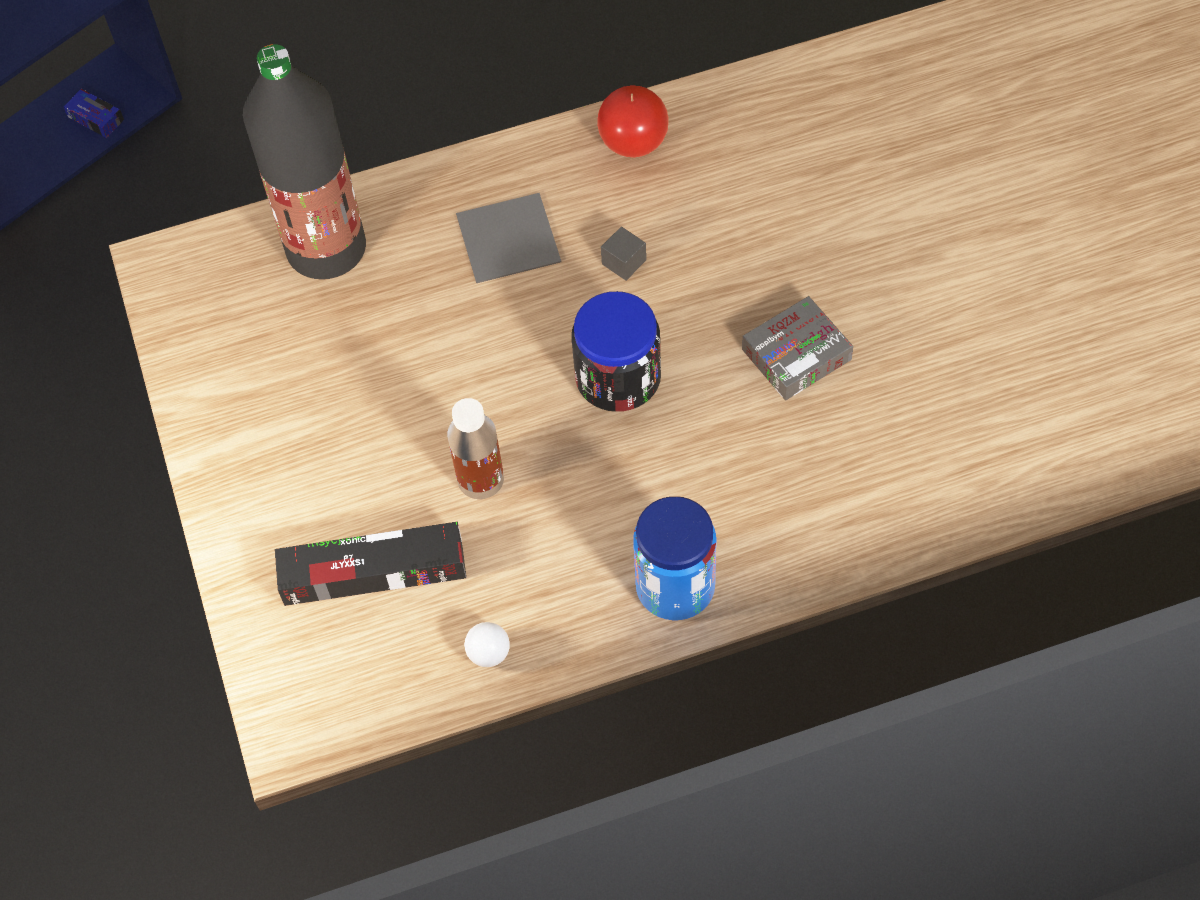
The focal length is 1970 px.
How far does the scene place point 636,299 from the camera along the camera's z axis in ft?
6.43

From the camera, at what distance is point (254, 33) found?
10.605 ft

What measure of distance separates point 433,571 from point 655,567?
234 mm

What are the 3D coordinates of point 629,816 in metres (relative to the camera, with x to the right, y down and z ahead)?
(0.024, 0.300, 1.608)

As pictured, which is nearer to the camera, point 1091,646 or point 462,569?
point 1091,646

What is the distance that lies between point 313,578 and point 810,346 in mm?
555

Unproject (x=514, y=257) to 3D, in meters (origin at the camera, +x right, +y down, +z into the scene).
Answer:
(-0.092, -0.207, 2.110)

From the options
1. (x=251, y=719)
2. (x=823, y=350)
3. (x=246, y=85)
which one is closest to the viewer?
(x=251, y=719)

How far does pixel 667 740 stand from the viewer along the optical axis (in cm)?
261.0

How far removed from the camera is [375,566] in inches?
74.76

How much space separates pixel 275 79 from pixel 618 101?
0.42m

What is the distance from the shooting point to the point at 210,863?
2553 millimetres

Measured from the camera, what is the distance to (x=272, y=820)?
2.58 meters

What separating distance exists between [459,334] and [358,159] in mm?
1108

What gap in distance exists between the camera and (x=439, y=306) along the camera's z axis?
6.847ft

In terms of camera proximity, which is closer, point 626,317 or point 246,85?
point 626,317

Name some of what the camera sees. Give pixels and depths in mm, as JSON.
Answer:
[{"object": "ball", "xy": [487, 644], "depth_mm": 1851}, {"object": "jar", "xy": [675, 558], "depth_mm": 1795}]

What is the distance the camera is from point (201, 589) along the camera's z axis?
1.94 meters
